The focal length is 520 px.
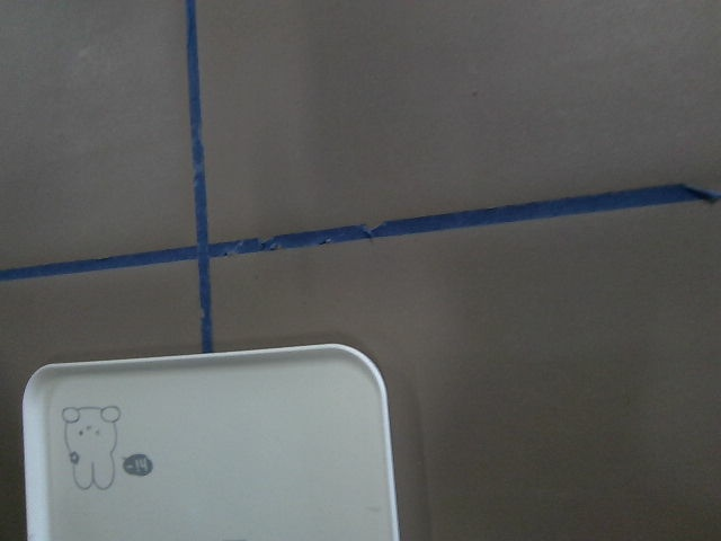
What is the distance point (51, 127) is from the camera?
0.442 meters

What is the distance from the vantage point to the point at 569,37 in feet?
0.981

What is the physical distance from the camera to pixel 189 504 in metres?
0.374

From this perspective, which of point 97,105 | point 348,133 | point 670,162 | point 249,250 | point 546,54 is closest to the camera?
point 670,162

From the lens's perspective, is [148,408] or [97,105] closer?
[148,408]

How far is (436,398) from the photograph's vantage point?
31.8 centimetres

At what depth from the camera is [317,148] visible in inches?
13.87

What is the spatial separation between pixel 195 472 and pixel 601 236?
31.3 centimetres

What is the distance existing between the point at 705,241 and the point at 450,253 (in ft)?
0.441

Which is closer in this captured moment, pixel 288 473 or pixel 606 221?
pixel 606 221

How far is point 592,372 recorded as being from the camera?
0.289 m

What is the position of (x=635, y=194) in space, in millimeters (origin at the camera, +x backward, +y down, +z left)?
(-284, -41, -150)

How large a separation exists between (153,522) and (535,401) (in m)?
0.290

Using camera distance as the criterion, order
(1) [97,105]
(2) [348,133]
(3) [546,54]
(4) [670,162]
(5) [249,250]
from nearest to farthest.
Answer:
(4) [670,162]
(3) [546,54]
(2) [348,133]
(5) [249,250]
(1) [97,105]

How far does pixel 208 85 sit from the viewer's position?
38.5 cm

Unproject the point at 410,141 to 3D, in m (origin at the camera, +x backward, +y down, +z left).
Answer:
(-0.330, -0.081, -0.031)

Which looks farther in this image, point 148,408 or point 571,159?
point 148,408

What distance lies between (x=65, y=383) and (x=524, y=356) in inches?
13.95

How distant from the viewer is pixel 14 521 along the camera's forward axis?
0.439m

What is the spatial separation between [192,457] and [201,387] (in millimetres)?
51

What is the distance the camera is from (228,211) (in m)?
0.375

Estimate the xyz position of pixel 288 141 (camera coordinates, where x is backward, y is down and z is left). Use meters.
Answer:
(-0.360, -0.088, 0.050)

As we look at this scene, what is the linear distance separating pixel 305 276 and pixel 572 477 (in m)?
0.201
